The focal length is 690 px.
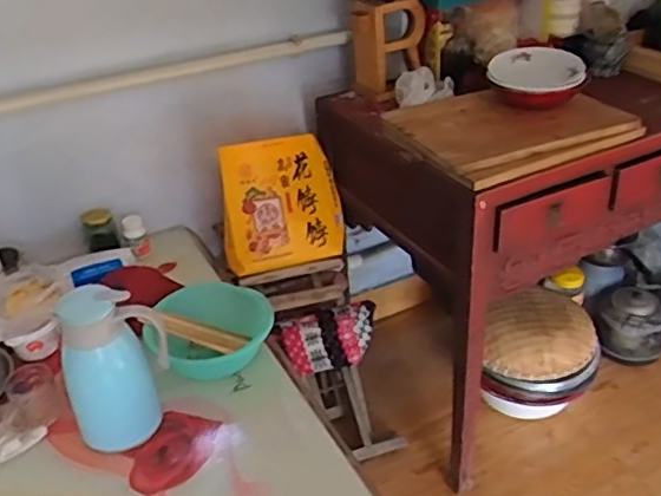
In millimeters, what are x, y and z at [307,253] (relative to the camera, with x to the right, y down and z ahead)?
(-59, 14, 1771)

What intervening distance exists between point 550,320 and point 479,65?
704 mm

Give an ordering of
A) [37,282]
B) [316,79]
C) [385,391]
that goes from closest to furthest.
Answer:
[37,282] < [316,79] < [385,391]

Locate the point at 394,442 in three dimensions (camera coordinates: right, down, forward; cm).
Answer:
(16.9, 50.8, 180.3)

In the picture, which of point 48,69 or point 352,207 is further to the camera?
point 352,207

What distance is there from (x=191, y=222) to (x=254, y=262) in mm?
315

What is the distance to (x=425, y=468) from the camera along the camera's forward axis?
71.28 inches

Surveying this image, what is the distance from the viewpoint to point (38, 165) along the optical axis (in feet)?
5.67

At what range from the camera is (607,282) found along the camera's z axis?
2219 mm

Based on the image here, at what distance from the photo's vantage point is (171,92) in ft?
5.82

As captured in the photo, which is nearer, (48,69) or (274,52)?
(48,69)

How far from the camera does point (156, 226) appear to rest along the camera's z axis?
191.6 cm

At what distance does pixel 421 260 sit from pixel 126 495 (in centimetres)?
79.2

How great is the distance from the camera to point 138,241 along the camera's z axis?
1.78 meters

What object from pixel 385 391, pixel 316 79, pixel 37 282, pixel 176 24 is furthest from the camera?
pixel 385 391

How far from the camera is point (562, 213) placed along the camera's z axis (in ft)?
4.75

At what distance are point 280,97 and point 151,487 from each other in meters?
1.09

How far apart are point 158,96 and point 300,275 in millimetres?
585

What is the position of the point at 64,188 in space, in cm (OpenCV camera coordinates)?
(-68.3, -15.3, 178.4)

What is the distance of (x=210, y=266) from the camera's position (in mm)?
1776

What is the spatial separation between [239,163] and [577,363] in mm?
1013

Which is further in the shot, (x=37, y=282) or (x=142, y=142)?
(x=142, y=142)

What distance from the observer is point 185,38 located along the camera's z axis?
171.8 cm
